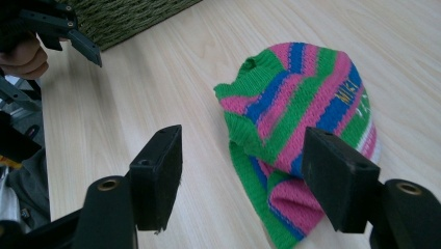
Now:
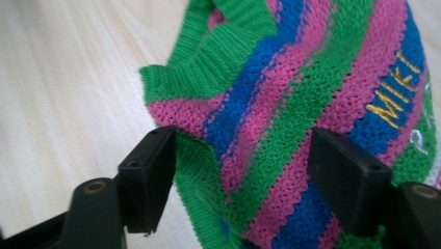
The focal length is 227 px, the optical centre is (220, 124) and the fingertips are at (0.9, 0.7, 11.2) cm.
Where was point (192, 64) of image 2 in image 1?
[242, 82]
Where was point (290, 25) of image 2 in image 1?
[296, 68]
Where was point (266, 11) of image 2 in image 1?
[281, 64]
